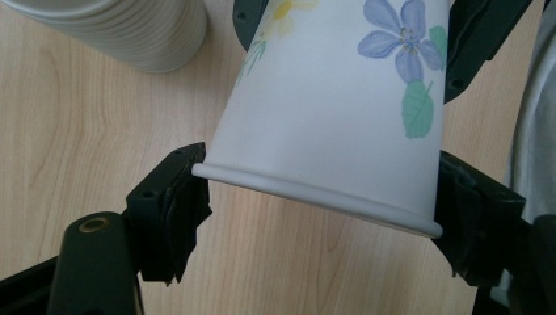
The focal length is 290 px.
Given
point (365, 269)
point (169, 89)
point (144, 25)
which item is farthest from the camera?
point (365, 269)

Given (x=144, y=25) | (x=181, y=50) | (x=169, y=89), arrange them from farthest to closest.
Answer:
(x=169, y=89) → (x=181, y=50) → (x=144, y=25)

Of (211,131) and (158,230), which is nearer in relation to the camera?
(158,230)

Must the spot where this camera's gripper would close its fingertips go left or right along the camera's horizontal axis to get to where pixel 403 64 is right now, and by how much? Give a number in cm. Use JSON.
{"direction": "right", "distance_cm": 1.9}

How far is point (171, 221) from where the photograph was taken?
0.234 ft

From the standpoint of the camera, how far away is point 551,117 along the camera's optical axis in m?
0.214

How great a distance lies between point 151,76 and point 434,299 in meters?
0.278

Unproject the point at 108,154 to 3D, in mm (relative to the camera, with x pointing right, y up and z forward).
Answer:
(-123, 3, 205)

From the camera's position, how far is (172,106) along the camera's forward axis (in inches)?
8.02

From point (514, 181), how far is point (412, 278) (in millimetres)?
120

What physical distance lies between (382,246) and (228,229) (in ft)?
0.392

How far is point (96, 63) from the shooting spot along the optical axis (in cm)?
19.9

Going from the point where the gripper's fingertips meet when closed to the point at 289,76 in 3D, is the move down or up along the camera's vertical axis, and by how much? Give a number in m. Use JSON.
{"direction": "up", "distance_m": 0.021}

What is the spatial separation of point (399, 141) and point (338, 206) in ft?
0.068

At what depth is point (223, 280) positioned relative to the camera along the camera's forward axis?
0.218 m

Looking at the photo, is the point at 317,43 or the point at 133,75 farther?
the point at 133,75

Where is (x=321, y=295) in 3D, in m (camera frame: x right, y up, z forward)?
(0.035, -0.109, 0.223)

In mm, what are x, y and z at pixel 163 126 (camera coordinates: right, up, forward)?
(-82, 22, 205)

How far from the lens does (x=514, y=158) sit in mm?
233

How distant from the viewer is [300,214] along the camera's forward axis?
0.708ft

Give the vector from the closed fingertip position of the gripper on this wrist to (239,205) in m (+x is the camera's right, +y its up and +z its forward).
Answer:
(-0.039, -0.034, 0.101)

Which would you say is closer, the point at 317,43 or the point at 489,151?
the point at 317,43

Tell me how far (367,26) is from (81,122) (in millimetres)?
211

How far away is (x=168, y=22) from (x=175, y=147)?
0.090 meters

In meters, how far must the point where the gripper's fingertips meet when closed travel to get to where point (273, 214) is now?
0.112

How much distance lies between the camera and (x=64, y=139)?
20.2 cm

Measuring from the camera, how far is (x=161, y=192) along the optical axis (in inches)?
2.78
